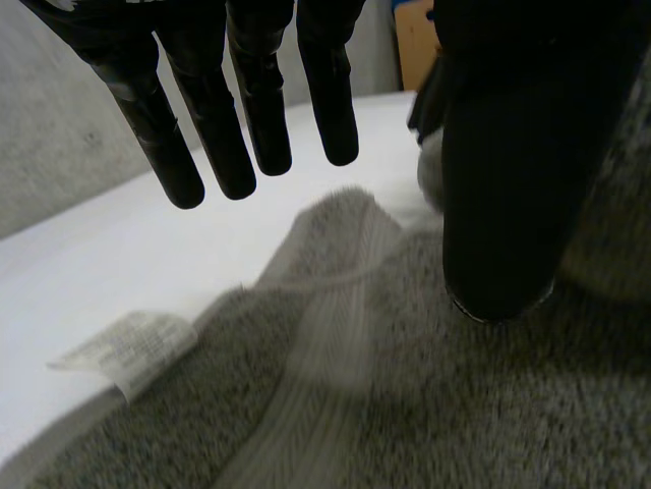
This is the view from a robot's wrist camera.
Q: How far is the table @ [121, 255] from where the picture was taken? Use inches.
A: 14.4 inches
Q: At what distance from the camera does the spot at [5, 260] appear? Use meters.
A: 0.424 meters
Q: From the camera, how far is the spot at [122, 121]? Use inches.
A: 23.5 inches
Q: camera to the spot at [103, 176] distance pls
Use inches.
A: 22.8 inches
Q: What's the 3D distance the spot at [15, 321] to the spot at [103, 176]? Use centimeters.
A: 33.7 centimeters
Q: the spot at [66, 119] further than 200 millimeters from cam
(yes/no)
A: yes
